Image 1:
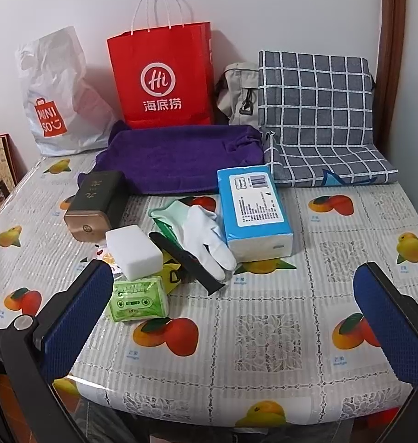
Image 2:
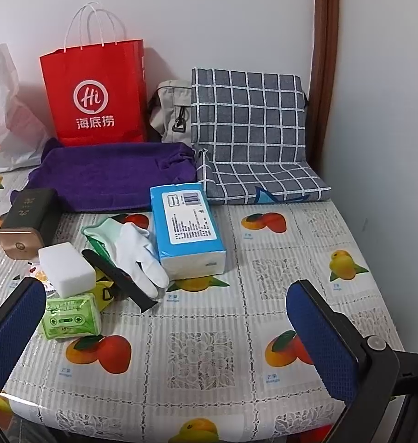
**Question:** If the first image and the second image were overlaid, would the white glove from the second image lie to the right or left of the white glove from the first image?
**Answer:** left

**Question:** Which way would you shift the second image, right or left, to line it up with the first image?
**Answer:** right

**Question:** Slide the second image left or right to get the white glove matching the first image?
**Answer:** right

